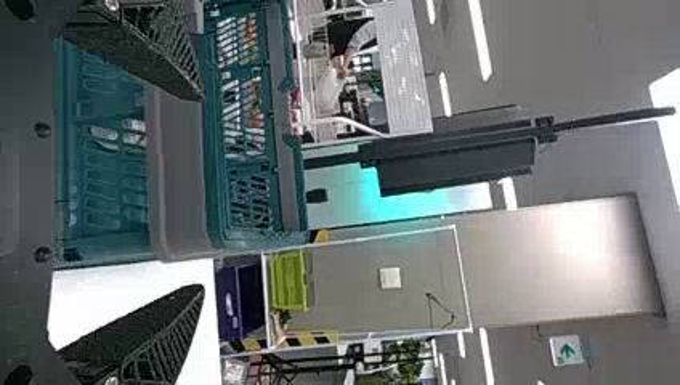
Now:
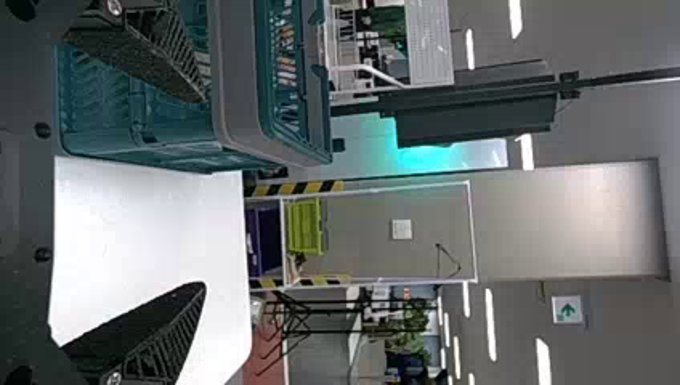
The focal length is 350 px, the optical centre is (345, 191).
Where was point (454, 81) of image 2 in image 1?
[433, 128]
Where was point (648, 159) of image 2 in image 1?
[628, 194]
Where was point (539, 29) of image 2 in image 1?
[508, 74]
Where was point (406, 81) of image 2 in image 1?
[385, 128]
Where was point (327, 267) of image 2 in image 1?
[314, 323]
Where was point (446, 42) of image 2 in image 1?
[423, 91]
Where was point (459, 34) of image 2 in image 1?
[433, 78]
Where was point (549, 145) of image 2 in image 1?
[530, 184]
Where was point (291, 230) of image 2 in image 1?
[274, 285]
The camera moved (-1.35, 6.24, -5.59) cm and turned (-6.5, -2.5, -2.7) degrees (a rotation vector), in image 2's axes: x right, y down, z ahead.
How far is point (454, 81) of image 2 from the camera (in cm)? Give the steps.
Same point in image 1: (433, 128)
Lens distortion: small
Without the rotation = (433, 128) rotated by (6.5, 2.5, 2.7) degrees = (456, 90)
Shift in y = 90 - 81 = 9 px, too small to triangulate
Depth ~ 160.6 cm
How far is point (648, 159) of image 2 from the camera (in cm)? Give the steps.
Same point in image 1: (628, 194)
Lens distortion: small
Without the rotation = (628, 194) rotated by (6.5, 2.5, 2.7) degrees = (656, 168)
Shift in y = 168 - 159 = 9 px, too small to triangulate
Depth ~ 210.7 cm
